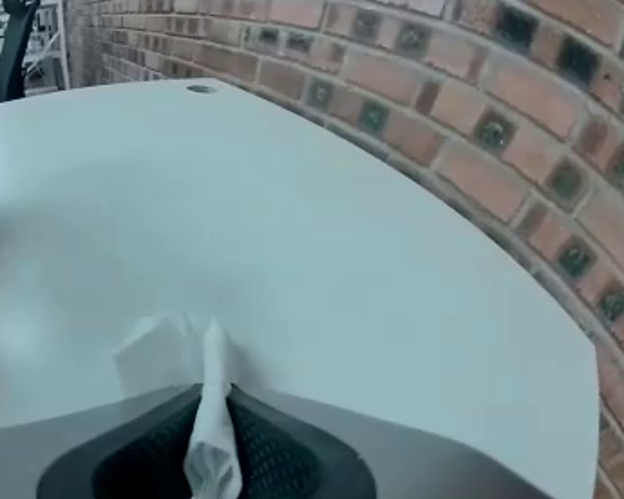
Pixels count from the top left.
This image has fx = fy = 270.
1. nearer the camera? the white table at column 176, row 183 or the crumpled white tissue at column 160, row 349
The crumpled white tissue is closest.
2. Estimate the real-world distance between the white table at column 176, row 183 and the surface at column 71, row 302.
I'd say 0.132 metres.
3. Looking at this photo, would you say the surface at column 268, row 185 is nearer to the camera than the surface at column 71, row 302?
no
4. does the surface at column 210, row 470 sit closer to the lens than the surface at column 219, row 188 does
yes
